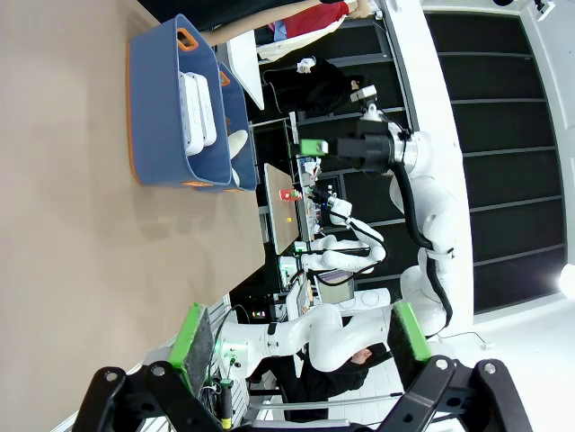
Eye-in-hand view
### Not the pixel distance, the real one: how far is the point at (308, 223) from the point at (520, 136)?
11.5 feet

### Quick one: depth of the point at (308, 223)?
11.3 feet

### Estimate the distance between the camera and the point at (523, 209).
12.8 feet

